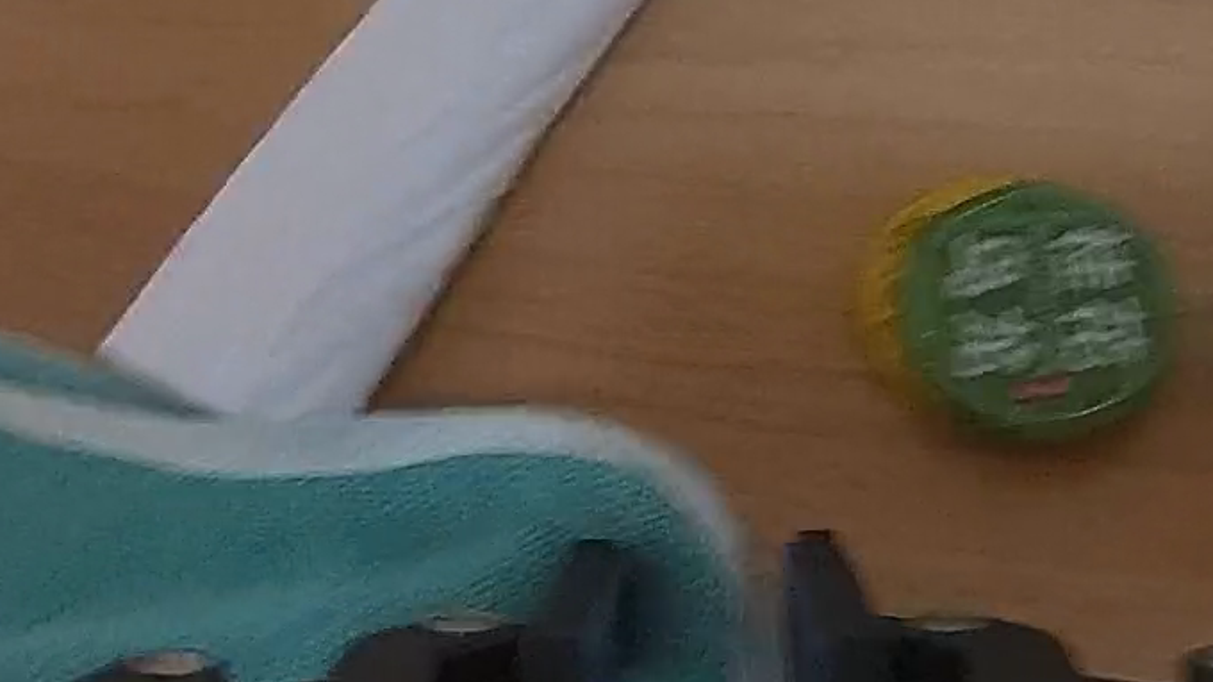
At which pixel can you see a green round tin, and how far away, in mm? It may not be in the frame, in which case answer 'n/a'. <1017, 320>, 179 millimeters
